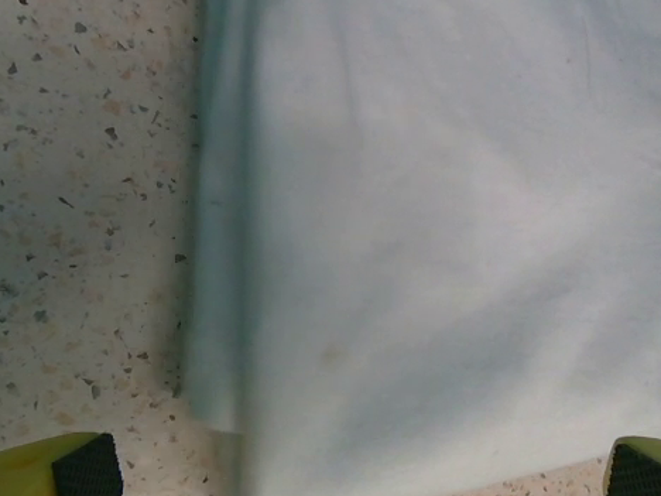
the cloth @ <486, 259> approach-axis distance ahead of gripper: 0.102 metres
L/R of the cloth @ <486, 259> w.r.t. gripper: right
